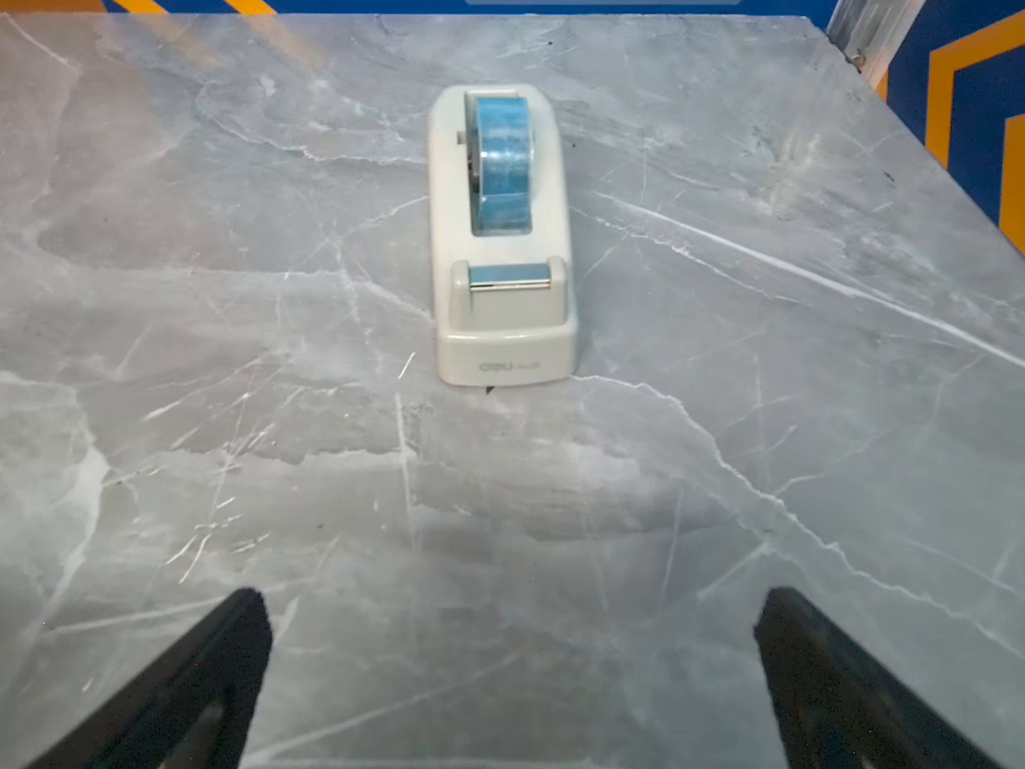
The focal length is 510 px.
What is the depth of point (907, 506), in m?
0.16
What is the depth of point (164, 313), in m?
0.20
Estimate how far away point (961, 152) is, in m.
0.34
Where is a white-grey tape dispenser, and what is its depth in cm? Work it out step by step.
Location: (502, 237)
Endpoints: (429, 241), (569, 232)
Span in the image = √((569 − 429)² + (241 − 232)²) = 140 px
Real span ≈ 5.1 cm
Distance = focal length × real span ÷ span in the image = 510 × 5.1 ÷ 140 = 18.6 cm
